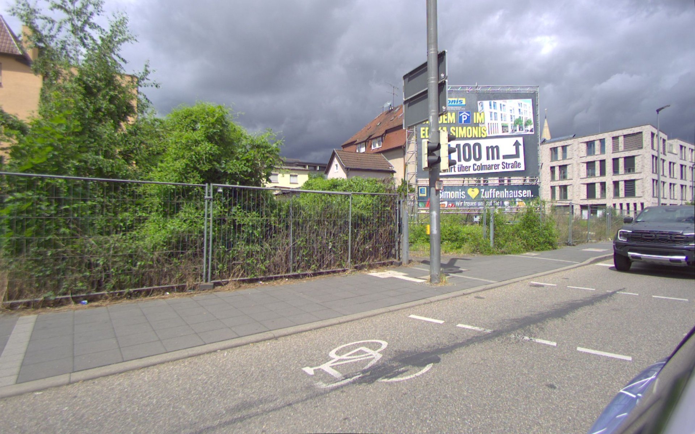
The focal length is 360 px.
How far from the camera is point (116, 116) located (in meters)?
7.88

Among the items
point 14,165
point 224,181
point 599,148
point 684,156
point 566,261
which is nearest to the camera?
point 14,165

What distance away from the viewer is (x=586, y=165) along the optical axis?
58.7m

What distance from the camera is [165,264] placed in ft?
21.3

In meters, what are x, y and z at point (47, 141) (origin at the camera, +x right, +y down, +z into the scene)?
(-4.83, -1.12, 5.88)

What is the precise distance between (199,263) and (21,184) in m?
3.22

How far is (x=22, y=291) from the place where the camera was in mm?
5418

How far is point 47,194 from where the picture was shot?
19.3 ft

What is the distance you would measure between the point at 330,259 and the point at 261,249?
171 centimetres

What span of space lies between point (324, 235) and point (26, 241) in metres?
5.39

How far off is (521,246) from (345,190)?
7544 millimetres

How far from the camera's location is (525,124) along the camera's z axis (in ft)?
56.9

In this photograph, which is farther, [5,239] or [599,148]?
[599,148]

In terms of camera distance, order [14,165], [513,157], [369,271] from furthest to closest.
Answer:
[513,157]
[369,271]
[14,165]

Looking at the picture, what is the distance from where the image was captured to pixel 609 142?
55.6 m

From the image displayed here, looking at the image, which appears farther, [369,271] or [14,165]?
[369,271]

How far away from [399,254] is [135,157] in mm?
7417

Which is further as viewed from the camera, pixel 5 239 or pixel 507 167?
pixel 507 167

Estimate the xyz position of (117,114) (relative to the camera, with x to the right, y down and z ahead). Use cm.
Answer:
(-522, -219, 832)

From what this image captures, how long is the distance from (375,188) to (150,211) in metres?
5.55

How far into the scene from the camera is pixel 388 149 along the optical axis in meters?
38.8

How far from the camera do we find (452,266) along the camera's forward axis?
9.80 m

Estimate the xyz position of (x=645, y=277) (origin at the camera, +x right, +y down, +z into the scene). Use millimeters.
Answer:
(7361, 1511, 8743)
